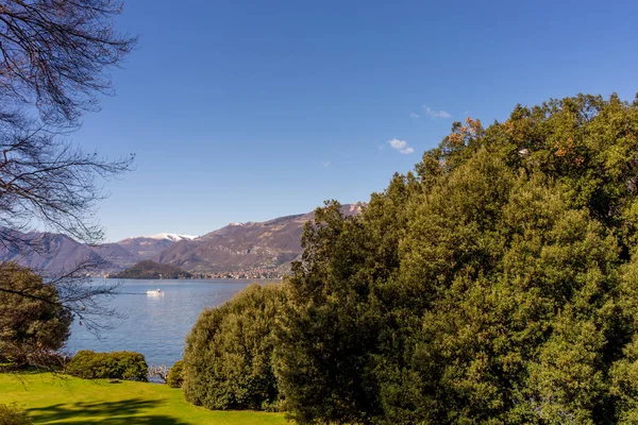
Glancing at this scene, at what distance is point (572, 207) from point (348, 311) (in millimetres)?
10093

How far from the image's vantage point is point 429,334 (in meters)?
13.5

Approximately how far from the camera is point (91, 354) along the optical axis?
2969 cm

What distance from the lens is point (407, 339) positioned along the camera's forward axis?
1393 centimetres

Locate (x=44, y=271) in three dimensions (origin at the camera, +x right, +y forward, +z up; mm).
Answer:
(-7385, 10148, -1586)

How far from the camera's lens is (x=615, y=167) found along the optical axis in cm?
1489

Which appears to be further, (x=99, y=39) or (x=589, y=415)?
(x=589, y=415)

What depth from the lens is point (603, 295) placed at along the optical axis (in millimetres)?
12836

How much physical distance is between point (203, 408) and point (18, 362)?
1106 centimetres

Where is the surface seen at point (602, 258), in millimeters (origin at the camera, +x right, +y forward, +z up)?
(10034, 13375, -1638)

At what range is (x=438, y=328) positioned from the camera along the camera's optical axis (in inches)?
526

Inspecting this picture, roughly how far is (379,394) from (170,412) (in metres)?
11.7

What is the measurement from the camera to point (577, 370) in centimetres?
1166

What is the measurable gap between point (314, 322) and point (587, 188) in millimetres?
12321

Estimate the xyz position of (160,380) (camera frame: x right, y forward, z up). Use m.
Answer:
(-16.74, 39.78, -17.75)

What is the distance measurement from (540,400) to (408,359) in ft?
14.5

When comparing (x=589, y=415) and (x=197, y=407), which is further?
(x=197, y=407)

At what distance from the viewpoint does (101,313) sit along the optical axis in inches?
407

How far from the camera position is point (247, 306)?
21.7m

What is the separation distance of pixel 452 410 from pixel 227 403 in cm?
1221

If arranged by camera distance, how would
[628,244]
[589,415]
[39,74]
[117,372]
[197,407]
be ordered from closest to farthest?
[39,74] < [589,415] < [628,244] < [197,407] < [117,372]

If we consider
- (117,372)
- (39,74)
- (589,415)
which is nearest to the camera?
(39,74)
